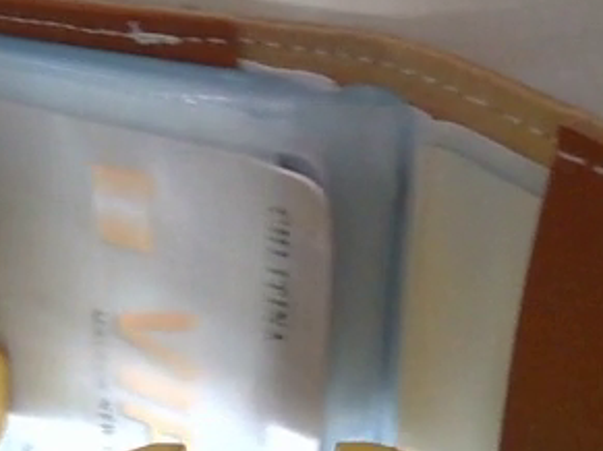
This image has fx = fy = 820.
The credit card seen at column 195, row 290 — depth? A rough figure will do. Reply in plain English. The distance from the camera to the credit card seen at column 195, row 290 is 10 cm.
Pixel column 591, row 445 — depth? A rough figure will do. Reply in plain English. Pixel column 591, row 445 is at a depth of 8 cm.
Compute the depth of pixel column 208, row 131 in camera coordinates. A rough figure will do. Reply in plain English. Along the camera's viewing axis, pixel column 208, row 131 is 9 cm out.
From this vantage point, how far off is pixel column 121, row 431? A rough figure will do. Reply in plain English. Pixel column 121, row 431 is at a depth of 12 cm.
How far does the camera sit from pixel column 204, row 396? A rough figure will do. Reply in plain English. In camera coordinates, pixel column 204, row 396 has a depth of 11 cm.
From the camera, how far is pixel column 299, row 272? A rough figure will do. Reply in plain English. The z-distance from the camera to pixel column 299, row 272 is 9 cm.
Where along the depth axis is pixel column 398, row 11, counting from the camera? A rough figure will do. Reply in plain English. Pixel column 398, row 11 sits 9 cm from the camera.
